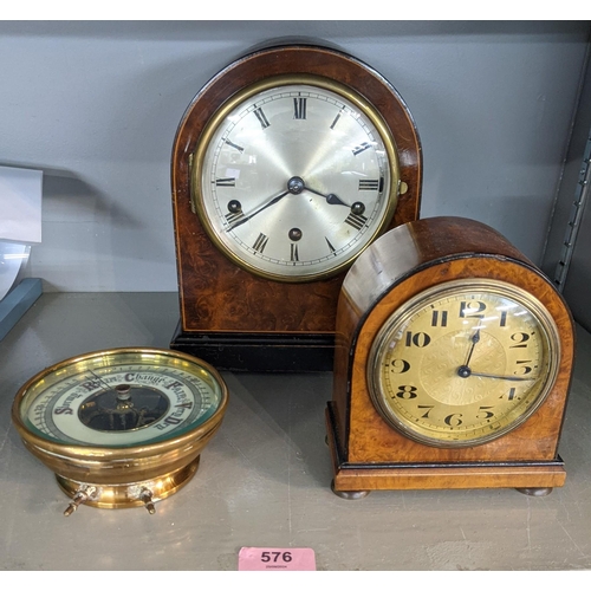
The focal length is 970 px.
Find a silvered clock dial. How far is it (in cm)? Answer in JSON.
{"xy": [294, 177], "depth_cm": 81.2}
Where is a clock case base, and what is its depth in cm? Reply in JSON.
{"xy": [437, 473], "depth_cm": 71.7}
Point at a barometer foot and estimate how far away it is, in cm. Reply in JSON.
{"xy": [127, 491], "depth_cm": 70.8}
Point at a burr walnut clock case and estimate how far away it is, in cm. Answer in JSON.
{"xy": [283, 201], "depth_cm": 82.1}
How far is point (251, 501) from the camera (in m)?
0.72
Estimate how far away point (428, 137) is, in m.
0.98
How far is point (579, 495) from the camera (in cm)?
72.9
